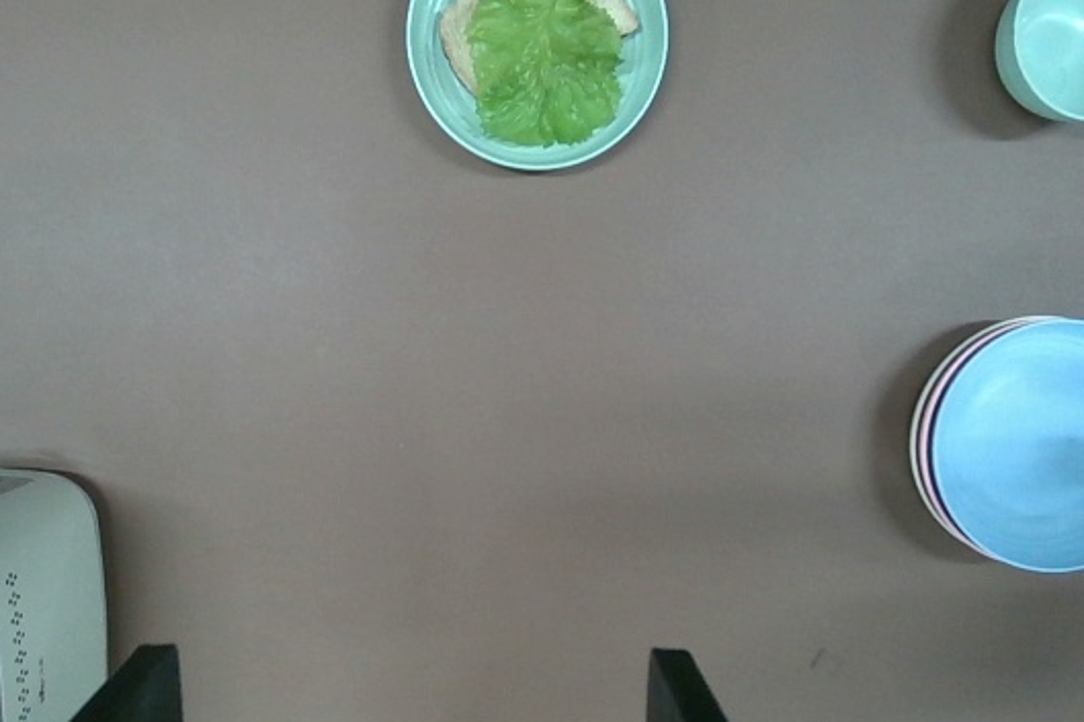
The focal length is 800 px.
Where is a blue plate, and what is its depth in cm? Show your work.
Location: (1023, 419)
Endpoints: (1021, 327), (1021, 567)
Span in pixels = 567 - 327 = 240 px
Physical span: about 18.9 cm
Depth = focal length * physical span / span in pixels = 800 * 18.9 / 240 = 63.0 cm
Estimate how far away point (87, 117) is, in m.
0.616
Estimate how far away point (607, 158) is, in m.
0.625
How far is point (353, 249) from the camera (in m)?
0.629
